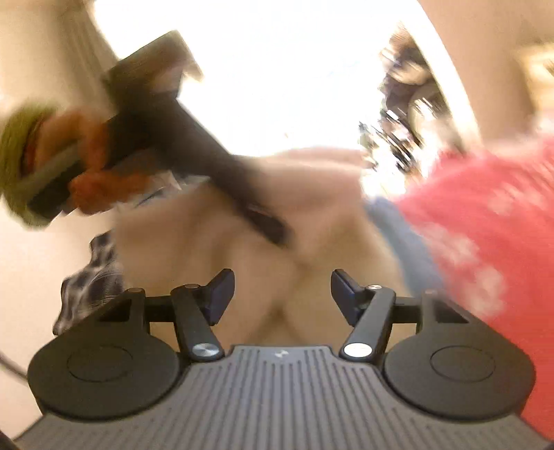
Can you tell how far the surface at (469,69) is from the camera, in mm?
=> 857 millimeters
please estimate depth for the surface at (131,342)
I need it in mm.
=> 54 millimeters
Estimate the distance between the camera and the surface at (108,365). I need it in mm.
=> 46 millimeters
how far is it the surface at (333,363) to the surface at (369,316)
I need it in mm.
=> 25 millimeters
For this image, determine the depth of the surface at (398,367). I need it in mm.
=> 50 millimeters
